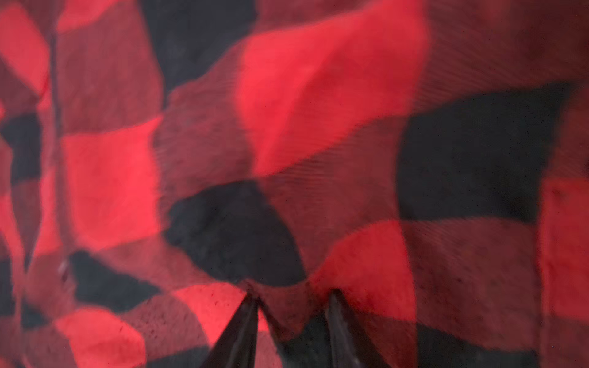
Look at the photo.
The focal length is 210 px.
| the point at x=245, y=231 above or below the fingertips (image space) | above |
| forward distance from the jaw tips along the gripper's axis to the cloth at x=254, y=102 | 2.0 cm |
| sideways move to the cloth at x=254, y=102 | left 1.3 cm |
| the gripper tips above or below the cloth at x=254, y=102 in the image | below |
